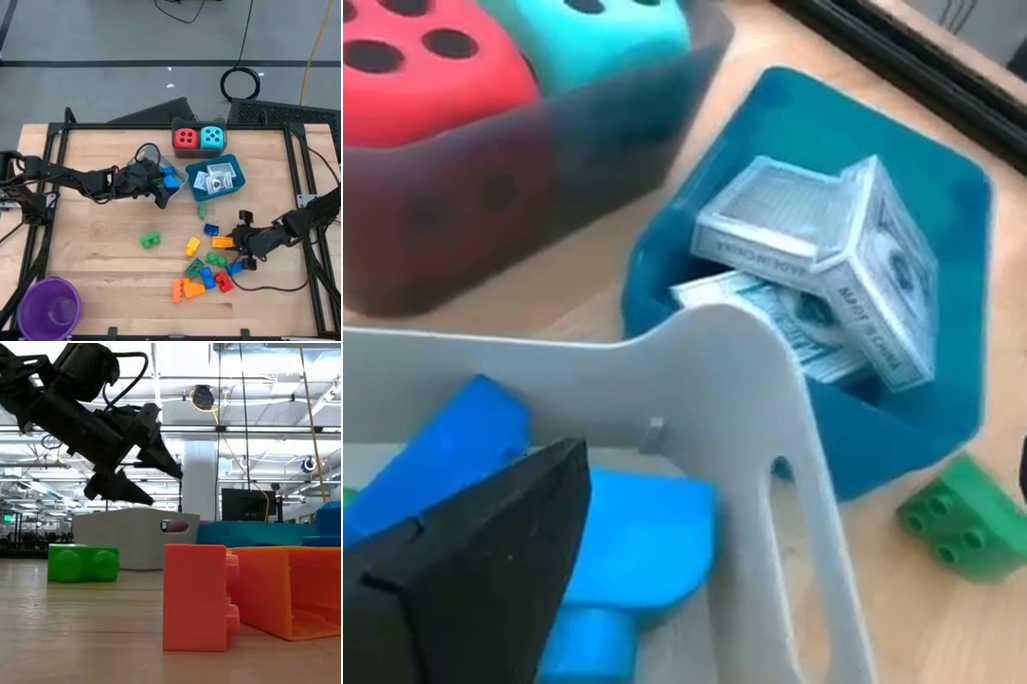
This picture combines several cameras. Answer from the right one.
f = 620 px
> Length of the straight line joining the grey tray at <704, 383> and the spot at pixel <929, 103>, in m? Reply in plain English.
The Euclidean distance from the grey tray at <704, 383> to the spot at pixel <929, 103> measures 0.392 m.
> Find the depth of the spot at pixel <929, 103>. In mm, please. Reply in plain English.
The spot at pixel <929, 103> sits 469 mm from the camera.
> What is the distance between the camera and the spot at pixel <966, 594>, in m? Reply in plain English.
The distance from the camera to the spot at pixel <966, 594> is 0.228 m.
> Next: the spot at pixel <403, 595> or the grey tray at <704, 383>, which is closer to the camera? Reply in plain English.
In the comparison between the spot at pixel <403, 595> and the grey tray at <704, 383>, the closer to the camera is the spot at pixel <403, 595>.
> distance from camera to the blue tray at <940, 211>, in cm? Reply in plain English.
From the viewpoint of this photo, the blue tray at <940, 211> is 30.8 cm away.
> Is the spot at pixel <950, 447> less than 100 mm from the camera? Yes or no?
no
